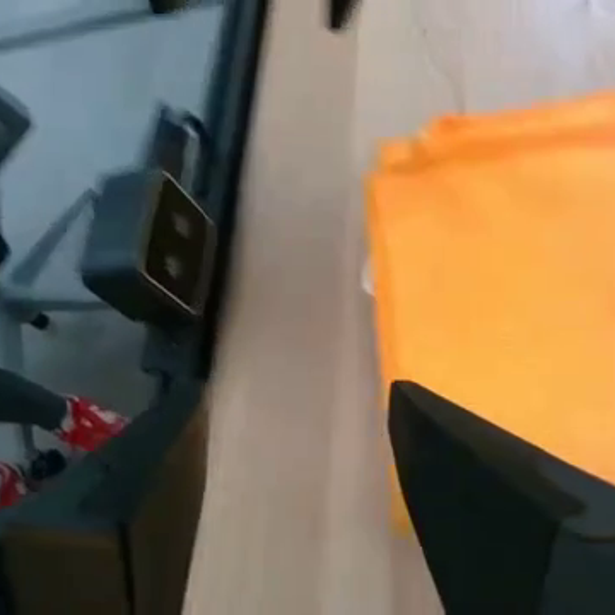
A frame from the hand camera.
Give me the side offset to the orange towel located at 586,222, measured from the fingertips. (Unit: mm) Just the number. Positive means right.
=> 99
